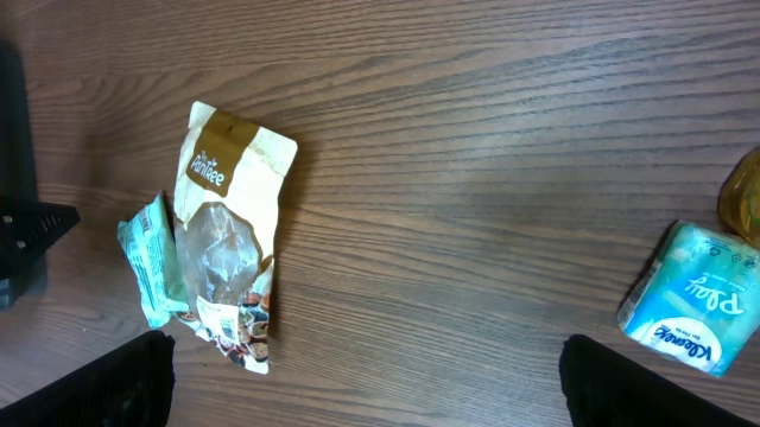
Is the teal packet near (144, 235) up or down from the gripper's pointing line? down
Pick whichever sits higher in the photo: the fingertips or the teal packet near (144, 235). the teal packet near (144, 235)
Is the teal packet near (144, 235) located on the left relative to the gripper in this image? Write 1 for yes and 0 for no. 1
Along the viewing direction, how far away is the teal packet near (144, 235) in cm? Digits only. 39.4
